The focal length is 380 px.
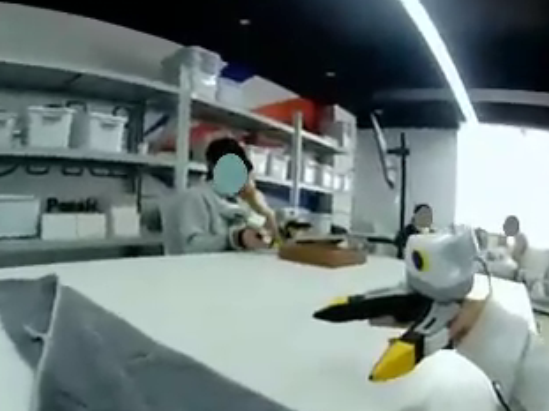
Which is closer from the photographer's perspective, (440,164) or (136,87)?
(136,87)

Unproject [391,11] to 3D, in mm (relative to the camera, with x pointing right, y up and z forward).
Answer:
(1169, 1826, 3045)

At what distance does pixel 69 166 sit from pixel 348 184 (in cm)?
342.9

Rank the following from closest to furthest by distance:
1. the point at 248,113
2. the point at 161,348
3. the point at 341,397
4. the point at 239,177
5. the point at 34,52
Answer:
the point at 341,397
the point at 161,348
the point at 239,177
the point at 34,52
the point at 248,113

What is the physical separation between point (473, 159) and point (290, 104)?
3.05 m

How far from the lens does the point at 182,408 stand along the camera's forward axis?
11.01 inches

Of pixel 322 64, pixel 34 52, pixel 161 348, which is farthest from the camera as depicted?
pixel 322 64

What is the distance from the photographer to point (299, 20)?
323.5cm

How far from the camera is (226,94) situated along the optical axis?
322.2cm

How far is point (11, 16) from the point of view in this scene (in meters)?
2.10

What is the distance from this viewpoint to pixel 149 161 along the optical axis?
243.9cm

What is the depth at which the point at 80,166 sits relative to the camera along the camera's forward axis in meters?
2.65

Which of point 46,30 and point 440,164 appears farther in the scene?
point 440,164

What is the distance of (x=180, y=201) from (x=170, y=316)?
1277 mm

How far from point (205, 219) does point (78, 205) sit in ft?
4.76

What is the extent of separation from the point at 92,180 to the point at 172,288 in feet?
7.64

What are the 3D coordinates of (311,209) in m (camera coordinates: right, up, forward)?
(0.493, -0.036, 4.976)

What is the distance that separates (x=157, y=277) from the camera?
0.88 metres

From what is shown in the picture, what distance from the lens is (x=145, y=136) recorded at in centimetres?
312.9

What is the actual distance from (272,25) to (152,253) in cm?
242.4

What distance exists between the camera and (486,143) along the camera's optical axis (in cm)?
529.9

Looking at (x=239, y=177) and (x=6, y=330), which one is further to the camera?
(x=239, y=177)

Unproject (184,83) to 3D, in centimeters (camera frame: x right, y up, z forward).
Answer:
(-61.8, 92.8, 264.7)
